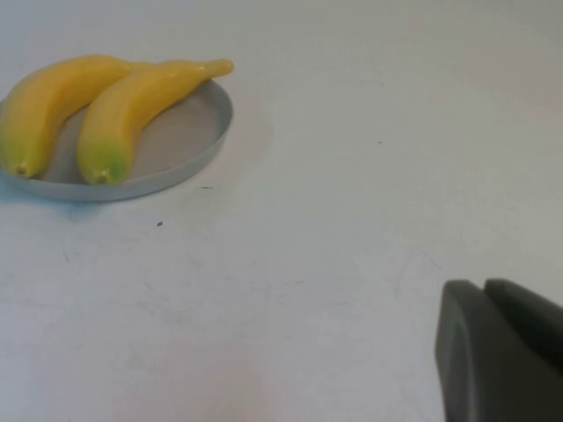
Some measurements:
The grey-blue plate at pixel x=189, y=132 is farther from the camera than the spot at pixel x=91, y=362 by 16.6 cm.
The bananas at pixel x=132, y=101 sits 39.9 cm from the camera.
The camera depth at the spot at pixel x=90, y=323 is 28.8 cm.
From the camera's viewpoint, the closer of the spot at pixel x=543, y=80 and the spot at pixel x=163, y=178 is the spot at pixel x=163, y=178.
